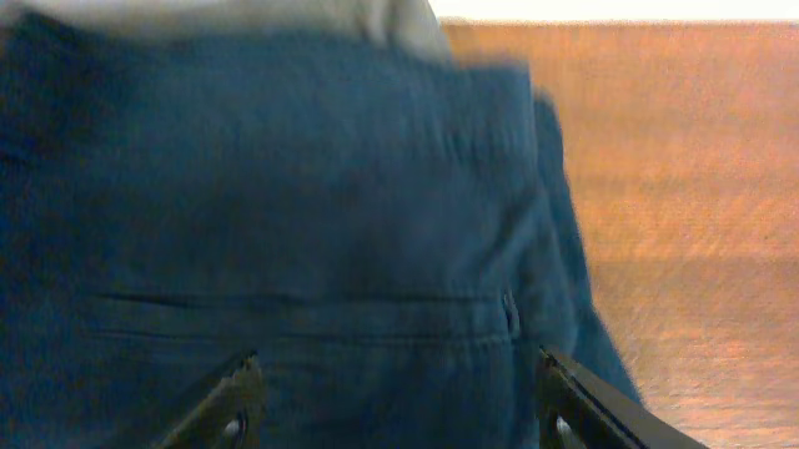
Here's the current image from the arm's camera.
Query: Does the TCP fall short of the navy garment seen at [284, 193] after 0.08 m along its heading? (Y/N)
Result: Y.
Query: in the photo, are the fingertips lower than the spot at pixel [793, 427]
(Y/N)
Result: N.
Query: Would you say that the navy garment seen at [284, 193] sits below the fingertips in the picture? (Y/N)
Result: N.
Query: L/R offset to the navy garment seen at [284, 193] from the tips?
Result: 53 mm left.
